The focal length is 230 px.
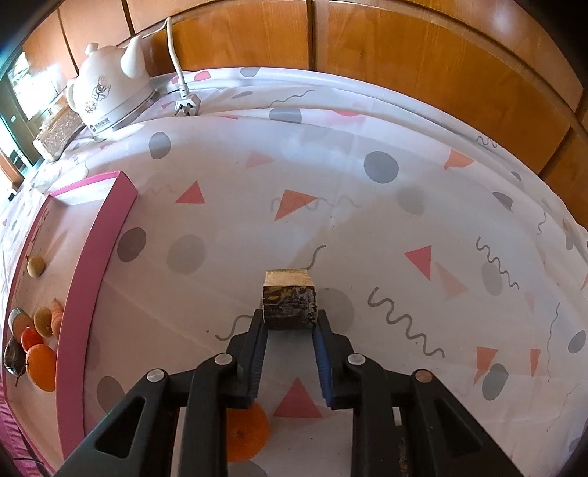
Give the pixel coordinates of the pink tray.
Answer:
(96, 264)

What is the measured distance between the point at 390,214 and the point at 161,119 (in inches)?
9.85

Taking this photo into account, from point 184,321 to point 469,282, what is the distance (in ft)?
0.67

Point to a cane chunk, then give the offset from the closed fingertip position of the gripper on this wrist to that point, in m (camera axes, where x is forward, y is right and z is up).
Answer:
(289,303), offset (-0.023, -0.001, 0.014)

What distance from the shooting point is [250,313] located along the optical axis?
0.13m

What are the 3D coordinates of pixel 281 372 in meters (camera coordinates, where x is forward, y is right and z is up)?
(0.115, -0.004, -0.065)

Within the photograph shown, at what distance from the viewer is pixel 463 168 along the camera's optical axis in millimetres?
146

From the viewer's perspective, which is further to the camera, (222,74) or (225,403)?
(222,74)

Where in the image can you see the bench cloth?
(368, 228)

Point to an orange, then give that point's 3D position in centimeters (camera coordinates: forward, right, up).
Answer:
(247,433), at (7.6, -1.8, -7.8)

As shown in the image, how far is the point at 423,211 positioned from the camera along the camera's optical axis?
0.16 meters

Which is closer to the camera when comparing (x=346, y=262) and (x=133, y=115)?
(x=346, y=262)

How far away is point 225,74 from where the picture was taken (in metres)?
0.25

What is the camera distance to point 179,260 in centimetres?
14.5

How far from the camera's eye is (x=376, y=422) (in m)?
0.05

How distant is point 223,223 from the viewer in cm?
15.8

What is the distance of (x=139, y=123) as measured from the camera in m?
0.20

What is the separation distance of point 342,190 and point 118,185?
187 mm

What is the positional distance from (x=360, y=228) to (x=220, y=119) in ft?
0.53

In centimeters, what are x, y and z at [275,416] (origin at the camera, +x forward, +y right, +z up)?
(10.3, -0.8, -8.9)

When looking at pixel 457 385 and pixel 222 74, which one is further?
pixel 222 74
